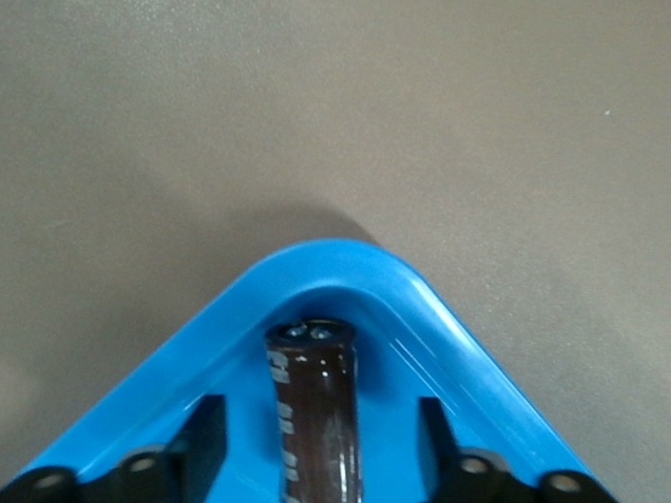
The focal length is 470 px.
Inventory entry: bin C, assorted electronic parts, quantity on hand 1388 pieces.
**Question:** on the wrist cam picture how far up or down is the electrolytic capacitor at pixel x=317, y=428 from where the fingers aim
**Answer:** up by 1.3cm

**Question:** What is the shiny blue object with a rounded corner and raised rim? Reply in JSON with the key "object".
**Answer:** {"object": "tray"}

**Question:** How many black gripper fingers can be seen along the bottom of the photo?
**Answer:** Two fingers

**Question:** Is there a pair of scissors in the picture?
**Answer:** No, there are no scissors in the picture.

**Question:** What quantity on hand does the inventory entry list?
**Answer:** 1388 pieces

